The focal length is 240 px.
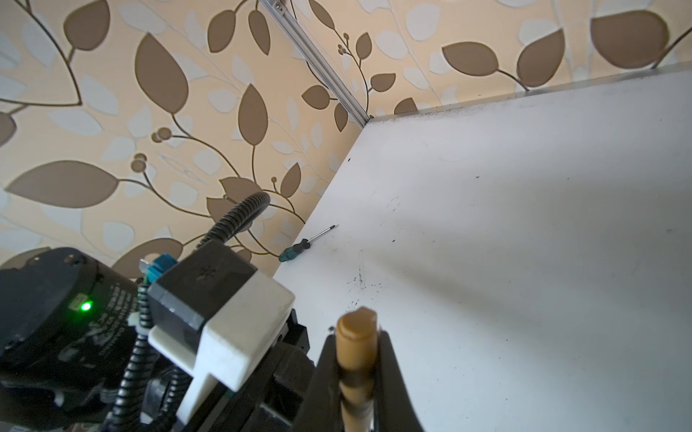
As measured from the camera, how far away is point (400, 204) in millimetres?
525

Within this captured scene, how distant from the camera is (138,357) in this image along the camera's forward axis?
0.11 m

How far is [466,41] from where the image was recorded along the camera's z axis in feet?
1.55

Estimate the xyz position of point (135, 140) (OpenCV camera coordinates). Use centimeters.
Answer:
(-50.5, -14.9, 55.5)

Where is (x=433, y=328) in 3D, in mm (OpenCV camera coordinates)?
(114, 162, 351)

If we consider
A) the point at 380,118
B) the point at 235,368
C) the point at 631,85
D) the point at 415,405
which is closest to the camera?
the point at 235,368

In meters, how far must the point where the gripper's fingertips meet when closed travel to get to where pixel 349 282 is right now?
0.42

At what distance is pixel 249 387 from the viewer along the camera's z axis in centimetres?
13.3

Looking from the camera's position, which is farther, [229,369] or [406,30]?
[406,30]

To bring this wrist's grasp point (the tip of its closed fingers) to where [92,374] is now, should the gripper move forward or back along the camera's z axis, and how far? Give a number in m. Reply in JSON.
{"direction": "forward", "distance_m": 0.034}

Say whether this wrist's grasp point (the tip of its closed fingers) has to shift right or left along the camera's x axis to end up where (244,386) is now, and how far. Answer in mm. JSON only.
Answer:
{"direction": "left", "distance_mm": 60}

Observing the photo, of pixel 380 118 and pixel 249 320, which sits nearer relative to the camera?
pixel 249 320

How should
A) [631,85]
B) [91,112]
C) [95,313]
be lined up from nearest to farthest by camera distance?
[95,313]
[631,85]
[91,112]

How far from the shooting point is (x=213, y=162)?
65.2cm

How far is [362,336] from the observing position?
2.87 inches

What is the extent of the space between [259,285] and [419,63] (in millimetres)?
619

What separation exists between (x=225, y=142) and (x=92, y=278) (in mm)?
613

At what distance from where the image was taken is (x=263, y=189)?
0.74 metres

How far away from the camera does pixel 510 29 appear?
41.6 cm

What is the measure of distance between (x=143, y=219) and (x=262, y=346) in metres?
0.69

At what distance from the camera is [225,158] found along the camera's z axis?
2.188 feet

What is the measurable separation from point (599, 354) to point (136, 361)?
0.37 metres

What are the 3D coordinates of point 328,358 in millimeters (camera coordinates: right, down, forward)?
(-8, 44, 76)

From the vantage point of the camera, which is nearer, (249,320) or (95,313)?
(249,320)

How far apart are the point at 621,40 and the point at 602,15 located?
48 mm

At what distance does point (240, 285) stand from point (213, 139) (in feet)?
2.19

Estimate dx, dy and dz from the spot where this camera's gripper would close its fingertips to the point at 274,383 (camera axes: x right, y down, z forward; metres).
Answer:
(-0.045, 0.044, 0.045)
